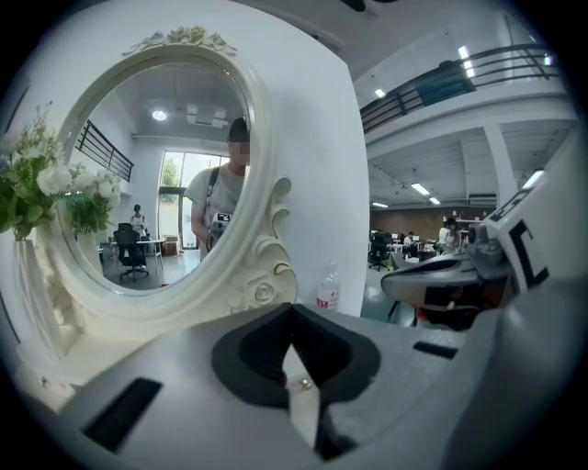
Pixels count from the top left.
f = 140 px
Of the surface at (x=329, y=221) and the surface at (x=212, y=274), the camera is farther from the surface at (x=329, y=221).
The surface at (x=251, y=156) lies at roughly 0.230 m from the camera.
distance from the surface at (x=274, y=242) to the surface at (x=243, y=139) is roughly 0.219 m
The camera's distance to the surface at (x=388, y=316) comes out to 1.404 m.
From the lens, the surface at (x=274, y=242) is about 0.262 m away.
